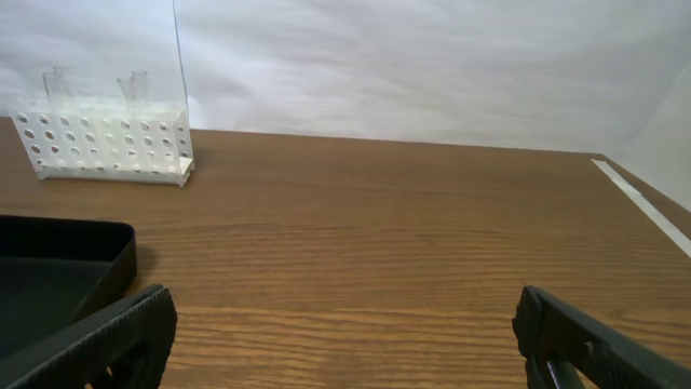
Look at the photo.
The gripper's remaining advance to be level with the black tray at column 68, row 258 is 19 cm.
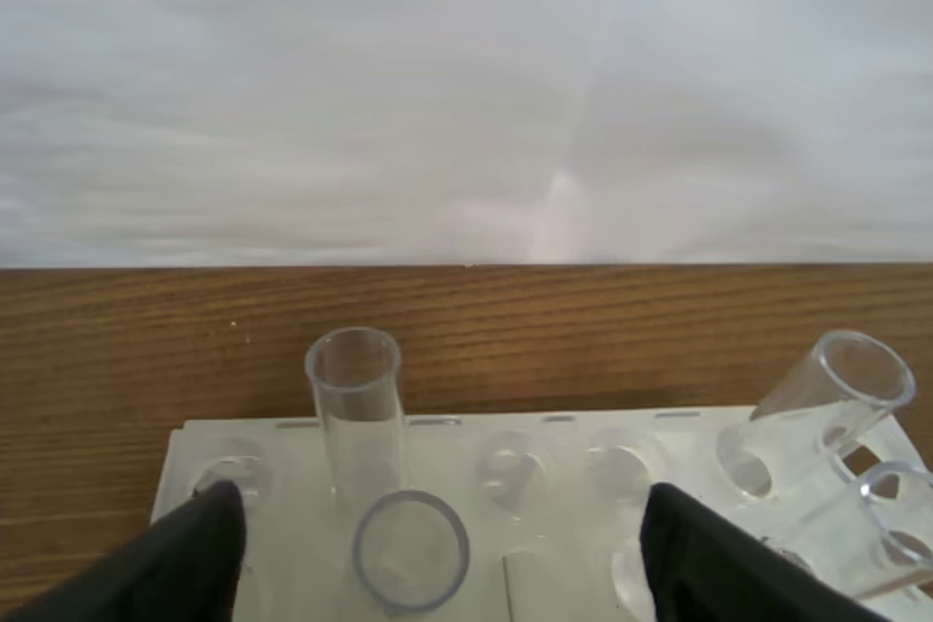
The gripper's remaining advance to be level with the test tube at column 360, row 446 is 3 cm.
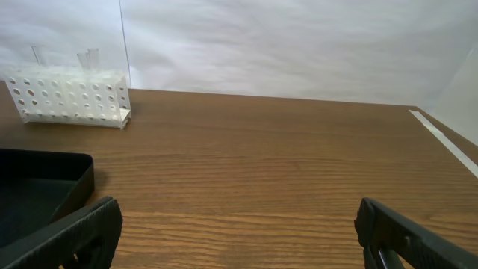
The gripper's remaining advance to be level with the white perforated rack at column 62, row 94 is 32 cm.
